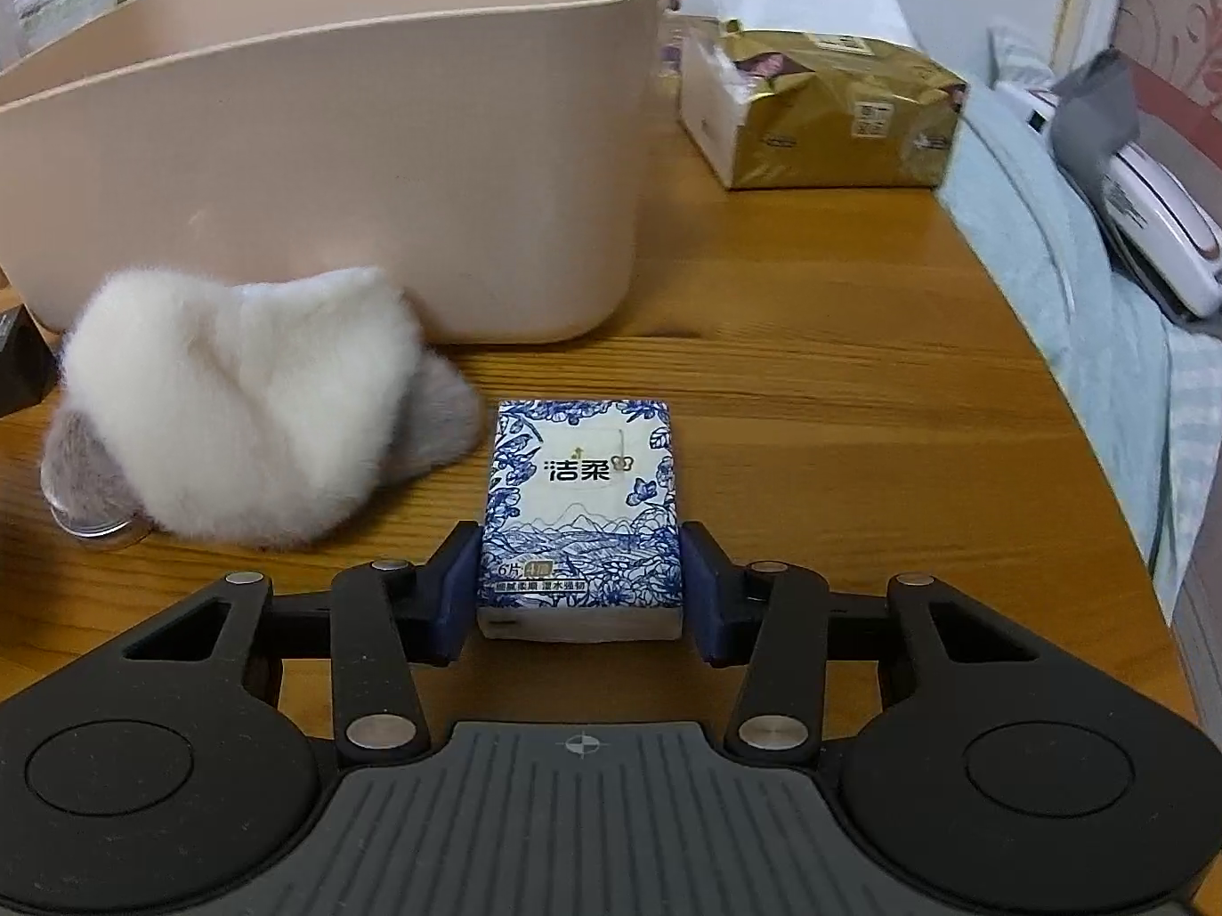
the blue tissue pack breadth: 3.9 centimetres
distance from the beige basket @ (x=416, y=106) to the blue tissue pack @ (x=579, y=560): 11.2 centimetres
